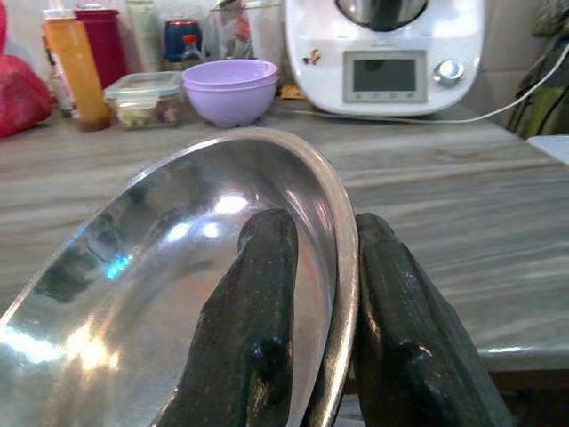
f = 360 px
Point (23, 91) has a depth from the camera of fifty-five centimetres.
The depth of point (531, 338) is twenty-one centimetres.
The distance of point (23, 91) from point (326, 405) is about sixty-seven centimetres.
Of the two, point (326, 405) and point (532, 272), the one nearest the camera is point (326, 405).
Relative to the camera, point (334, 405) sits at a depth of six centimetres.
